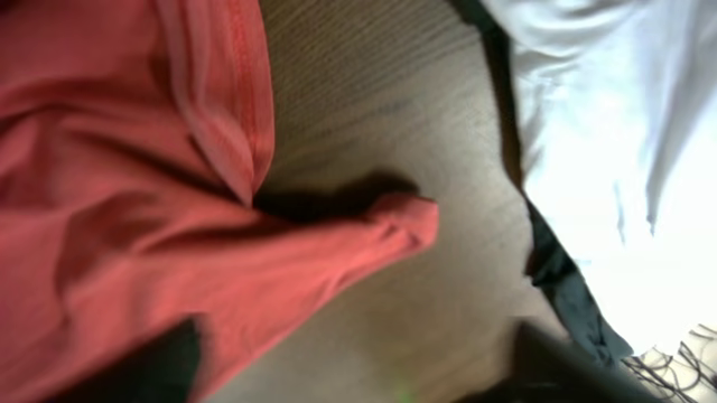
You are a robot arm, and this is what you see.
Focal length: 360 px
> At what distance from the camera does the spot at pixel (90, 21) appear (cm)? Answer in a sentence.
The estimated depth of the spot at pixel (90, 21) from the camera is 14.5 cm.
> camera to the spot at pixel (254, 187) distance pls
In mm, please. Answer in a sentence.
The spot at pixel (254, 187) lies at roughly 194 mm from the camera.
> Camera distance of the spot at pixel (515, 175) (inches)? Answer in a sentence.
From where the picture was taken, the spot at pixel (515, 175) is about 9.1 in away.
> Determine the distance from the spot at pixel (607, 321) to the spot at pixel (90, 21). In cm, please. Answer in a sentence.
The actual distance between the spot at pixel (607, 321) and the spot at pixel (90, 21) is close to 43.4 cm.
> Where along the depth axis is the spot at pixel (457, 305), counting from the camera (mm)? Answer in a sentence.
Looking through the camera, the spot at pixel (457, 305) is about 286 mm away.
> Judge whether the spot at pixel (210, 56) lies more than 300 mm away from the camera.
No
